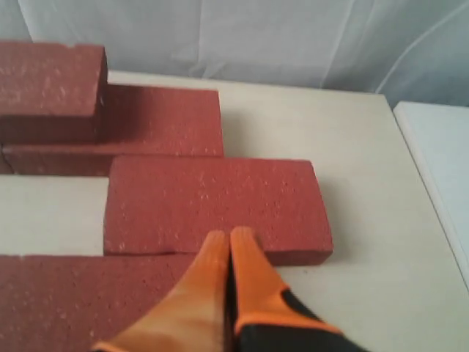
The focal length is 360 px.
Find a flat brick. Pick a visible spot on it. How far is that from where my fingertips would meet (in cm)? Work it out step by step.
Where the fingertips would meet: pixel (232, 256), depth: about 12.0 cm
Flat brick: pixel (212, 199), depth: about 38.6 cm
Ahead = object depth - fingertip depth = 38.6 - 12.0 = 26.6 cm
Right of the fingertips: about -2.2 cm
Down from the fingertips: about 1.0 cm
Straight-line distance = sqrt(ahead^2 + right^2 + down^2) = sqrt(26.6^2 + (-2.2)^2 + 1.0^2) = 26.7 cm
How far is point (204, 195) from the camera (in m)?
0.39
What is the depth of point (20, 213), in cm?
39.4
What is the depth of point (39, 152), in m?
0.38
